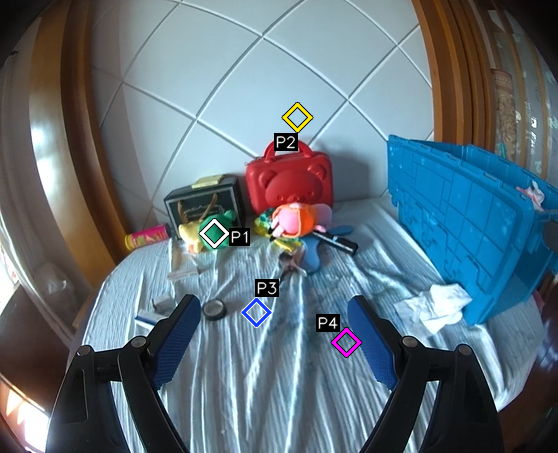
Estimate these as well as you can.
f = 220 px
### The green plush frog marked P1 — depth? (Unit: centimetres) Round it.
Its depth is about 63 cm.

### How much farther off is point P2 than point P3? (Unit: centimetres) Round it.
Approximately 26 cm.

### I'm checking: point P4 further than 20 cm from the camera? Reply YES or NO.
YES

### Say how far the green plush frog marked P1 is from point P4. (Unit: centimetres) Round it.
Estimated: 47 cm.

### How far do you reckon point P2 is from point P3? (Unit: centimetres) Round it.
That's roughly 67 cm.

